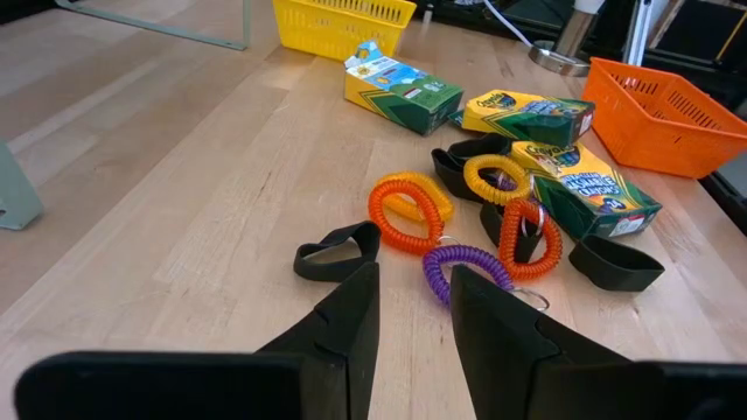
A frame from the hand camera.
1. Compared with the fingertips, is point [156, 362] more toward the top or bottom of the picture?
Bottom.
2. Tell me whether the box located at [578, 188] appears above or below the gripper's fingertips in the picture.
Above.
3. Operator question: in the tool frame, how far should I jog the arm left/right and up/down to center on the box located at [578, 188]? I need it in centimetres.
Right: 16.3 cm, down: 3.5 cm.
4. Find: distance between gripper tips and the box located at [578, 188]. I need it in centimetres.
27.3 cm.
